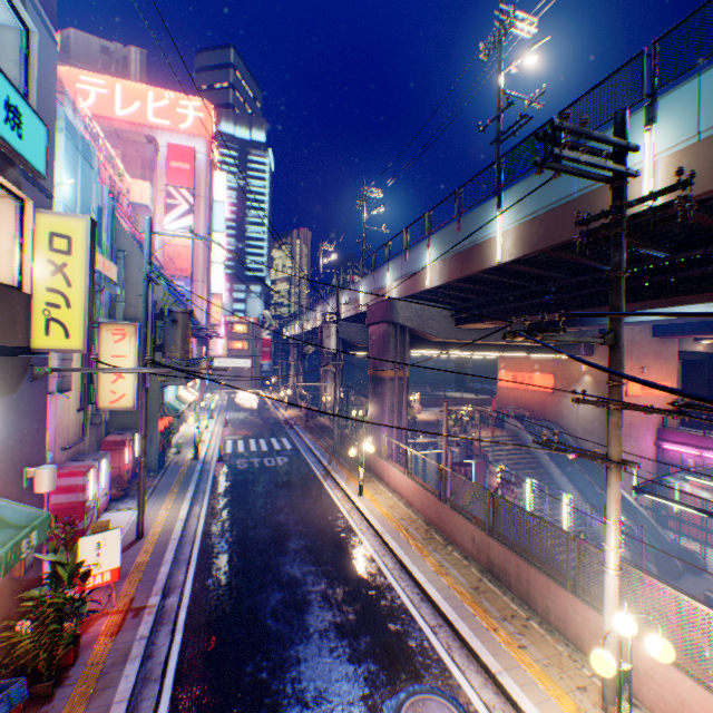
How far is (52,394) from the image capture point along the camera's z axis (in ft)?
35.7

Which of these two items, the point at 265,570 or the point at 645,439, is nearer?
the point at 265,570

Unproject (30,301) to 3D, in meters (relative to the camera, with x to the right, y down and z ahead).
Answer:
(-5.72, -0.97, 6.26)

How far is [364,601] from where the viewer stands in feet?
28.8

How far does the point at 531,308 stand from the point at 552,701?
13457 mm

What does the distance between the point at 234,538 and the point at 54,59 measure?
1270 centimetres

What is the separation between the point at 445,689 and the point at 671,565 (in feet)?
69.9

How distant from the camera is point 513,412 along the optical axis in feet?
111

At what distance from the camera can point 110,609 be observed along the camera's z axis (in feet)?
26.1

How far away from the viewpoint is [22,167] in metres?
5.94

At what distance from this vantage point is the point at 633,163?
28.2 ft

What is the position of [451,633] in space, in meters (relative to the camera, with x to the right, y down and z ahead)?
(2.08, 6.05, 7.79)

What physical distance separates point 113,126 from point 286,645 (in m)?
46.1

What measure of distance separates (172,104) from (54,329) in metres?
42.1

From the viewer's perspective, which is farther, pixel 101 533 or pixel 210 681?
pixel 101 533

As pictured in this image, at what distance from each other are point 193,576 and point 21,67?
455 inches

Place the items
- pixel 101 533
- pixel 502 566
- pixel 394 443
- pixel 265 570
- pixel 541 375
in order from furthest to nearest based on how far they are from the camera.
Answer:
pixel 541 375 → pixel 394 443 → pixel 265 570 → pixel 502 566 → pixel 101 533

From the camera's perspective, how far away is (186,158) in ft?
120

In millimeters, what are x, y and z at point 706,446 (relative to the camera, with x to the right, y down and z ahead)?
(23296, 5963, 23703)

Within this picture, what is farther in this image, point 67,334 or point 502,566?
point 502,566

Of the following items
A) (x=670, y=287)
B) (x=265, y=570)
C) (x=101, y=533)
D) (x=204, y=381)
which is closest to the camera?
(x=101, y=533)

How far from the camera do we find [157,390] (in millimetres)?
17656

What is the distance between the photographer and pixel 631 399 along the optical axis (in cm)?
2580
